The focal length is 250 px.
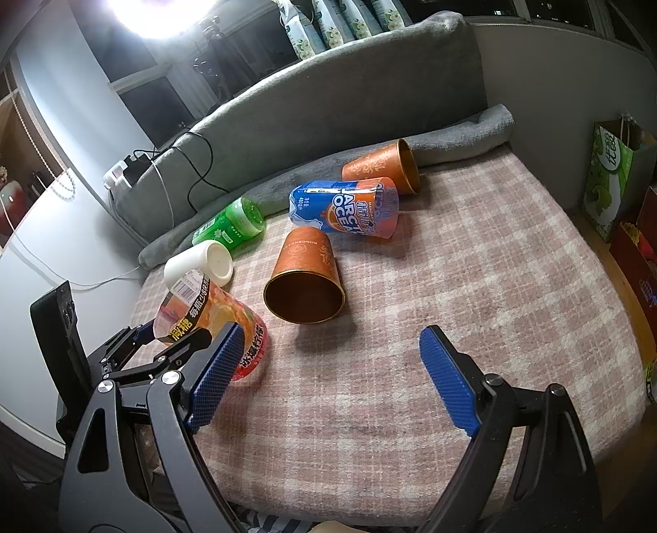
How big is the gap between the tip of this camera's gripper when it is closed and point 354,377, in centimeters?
8.7

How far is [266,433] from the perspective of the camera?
7.19 inches

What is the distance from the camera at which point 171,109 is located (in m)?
0.815

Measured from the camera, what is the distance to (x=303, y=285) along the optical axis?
26.7 cm

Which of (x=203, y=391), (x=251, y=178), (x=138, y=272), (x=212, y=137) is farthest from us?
(x=138, y=272)

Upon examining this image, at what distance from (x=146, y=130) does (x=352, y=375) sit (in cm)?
102.3

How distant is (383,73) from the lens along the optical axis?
0.274 metres

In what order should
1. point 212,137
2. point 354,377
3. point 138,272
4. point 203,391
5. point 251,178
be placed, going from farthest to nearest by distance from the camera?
point 138,272
point 251,178
point 212,137
point 354,377
point 203,391

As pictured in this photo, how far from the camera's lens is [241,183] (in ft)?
1.409

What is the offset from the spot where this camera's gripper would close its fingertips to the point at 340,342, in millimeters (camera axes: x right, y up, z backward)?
(9, -37, -87)

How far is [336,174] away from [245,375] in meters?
0.282

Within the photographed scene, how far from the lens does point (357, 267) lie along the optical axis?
0.267 meters

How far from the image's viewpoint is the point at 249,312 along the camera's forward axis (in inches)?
9.09

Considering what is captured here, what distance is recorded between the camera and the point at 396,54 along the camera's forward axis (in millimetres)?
249

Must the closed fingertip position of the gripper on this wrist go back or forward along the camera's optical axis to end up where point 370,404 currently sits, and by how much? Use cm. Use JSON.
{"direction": "forward", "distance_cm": 3.9}

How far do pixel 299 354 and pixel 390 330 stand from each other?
0.088 m

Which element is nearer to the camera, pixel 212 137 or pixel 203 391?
pixel 203 391

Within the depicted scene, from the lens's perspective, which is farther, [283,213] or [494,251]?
[283,213]

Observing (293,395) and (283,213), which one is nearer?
(293,395)

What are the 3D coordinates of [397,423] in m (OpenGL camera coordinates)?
(0.050, -0.119, -0.150)

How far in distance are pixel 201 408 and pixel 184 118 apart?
1.255m

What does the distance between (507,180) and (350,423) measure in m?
0.308

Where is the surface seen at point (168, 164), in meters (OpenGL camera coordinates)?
(-0.310, 0.184, -0.394)

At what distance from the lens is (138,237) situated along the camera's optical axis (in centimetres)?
54.2

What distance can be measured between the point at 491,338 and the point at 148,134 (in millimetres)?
1083

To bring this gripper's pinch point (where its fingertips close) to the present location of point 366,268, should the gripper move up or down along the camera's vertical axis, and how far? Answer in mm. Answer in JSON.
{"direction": "up", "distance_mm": 27}

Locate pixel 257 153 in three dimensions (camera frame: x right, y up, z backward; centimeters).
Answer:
(-12.0, 17.6, -38.4)
